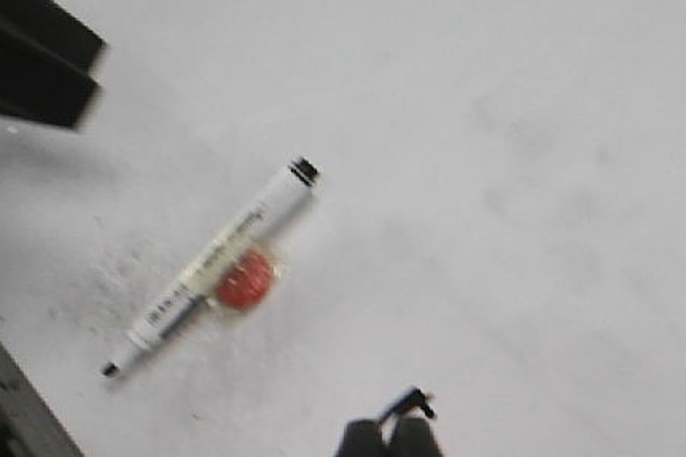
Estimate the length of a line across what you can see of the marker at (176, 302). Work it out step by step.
Physical span ≈ 14.7 cm
Edge pixels: (104, 375), (312, 167)
Span in the image = √((312 − 104)² + (375 − 167)²) = 294 px
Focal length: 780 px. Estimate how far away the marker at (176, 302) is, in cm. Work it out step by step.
Distance from the camera = focal length × physical span ÷ span in the image = 780 × 14.7 ÷ 294 = 39.0 cm
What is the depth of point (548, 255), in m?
0.34
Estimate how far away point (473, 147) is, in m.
0.37
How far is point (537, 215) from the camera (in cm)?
34.8
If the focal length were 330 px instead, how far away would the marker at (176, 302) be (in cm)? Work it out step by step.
Distance from the camera = focal length × physical span ÷ span in the image = 330 × 14.7 ÷ 294 = 16.5 cm
